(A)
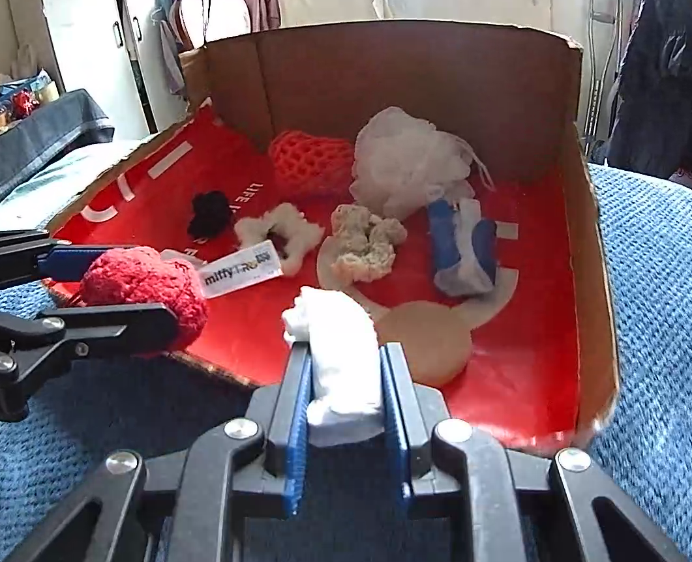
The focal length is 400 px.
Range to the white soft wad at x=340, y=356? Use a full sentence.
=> The distance between the lens and the white soft wad at x=340, y=356 is 112 millimetres.
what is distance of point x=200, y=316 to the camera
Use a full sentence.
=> Point x=200, y=316 has a depth from the camera of 154 millimetres.
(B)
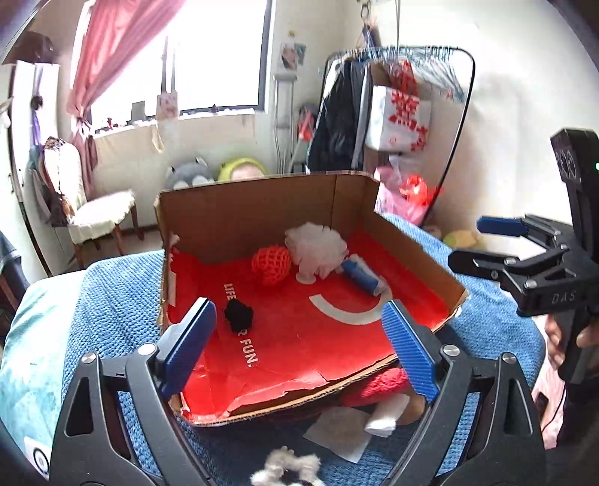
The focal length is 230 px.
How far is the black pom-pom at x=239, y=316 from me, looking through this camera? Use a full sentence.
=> The range from the camera to the black pom-pom at x=239, y=316 is 264 millimetres.
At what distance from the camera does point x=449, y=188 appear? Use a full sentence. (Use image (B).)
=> From the lens, point x=449, y=188 is about 1014 millimetres away.
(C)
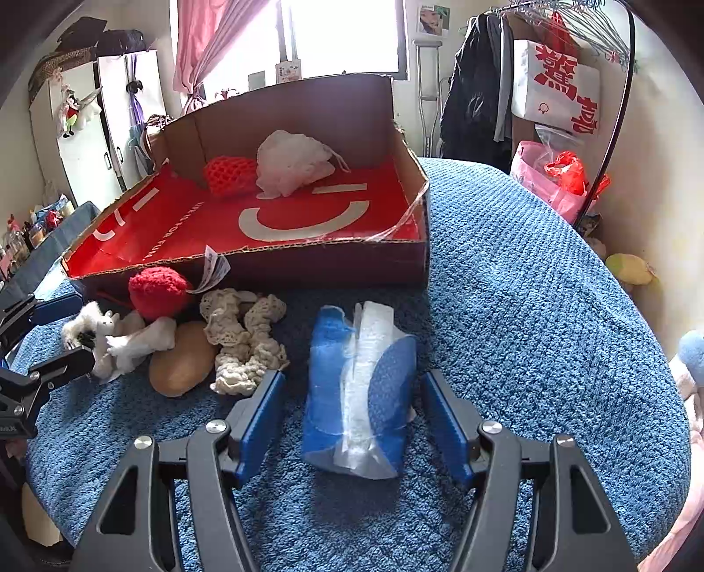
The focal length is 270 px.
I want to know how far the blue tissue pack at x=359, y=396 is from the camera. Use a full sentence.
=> Relative to the camera, the blue tissue pack at x=359, y=396 sits at a depth of 99 millimetres.
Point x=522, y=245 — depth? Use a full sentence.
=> From the viewpoint of this photo, point x=522, y=245 is 203 millimetres away.
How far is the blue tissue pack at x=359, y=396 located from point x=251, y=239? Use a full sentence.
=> The segment joining the blue tissue pack at x=359, y=396 and point x=251, y=239 has a length of 188 millimetres.
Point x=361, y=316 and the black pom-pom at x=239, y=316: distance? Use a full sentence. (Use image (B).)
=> The direct distance between point x=361, y=316 and the black pom-pom at x=239, y=316 works out to 164 millimetres.
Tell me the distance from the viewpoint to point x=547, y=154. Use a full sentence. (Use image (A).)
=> Along the camera's viewing axis, point x=547, y=154 is 301 millimetres out.
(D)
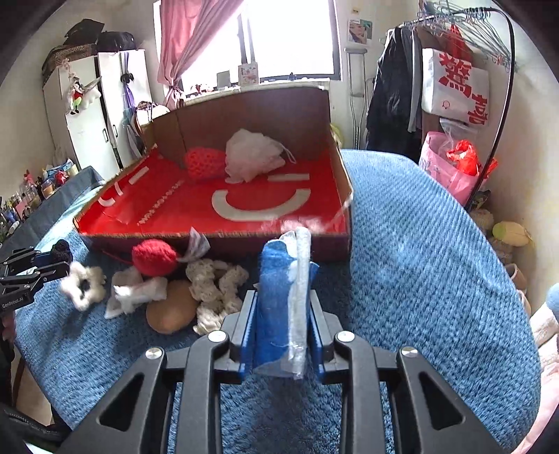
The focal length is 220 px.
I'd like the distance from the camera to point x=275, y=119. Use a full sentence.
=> The camera is separated from point x=275, y=119 by 329 millimetres.
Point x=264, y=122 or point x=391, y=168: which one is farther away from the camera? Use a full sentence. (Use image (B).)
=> From the camera's viewpoint, the farther of point x=264, y=122 and point x=391, y=168 is point x=264, y=122.
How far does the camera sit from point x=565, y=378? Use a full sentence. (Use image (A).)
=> From the lens, point x=565, y=378 is about 169 millimetres away.
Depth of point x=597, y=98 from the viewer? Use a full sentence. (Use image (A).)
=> The distance between the lens and point x=597, y=98 is 1376 millimetres.
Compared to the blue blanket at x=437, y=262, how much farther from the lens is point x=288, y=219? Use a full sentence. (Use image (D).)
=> Point x=288, y=219 sits deeper in the scene than the blue blanket at x=437, y=262, by 67 millimetres.
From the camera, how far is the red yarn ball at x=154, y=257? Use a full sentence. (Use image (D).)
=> Seen from the camera, the red yarn ball at x=154, y=257 lies at a depth of 147 millimetres.
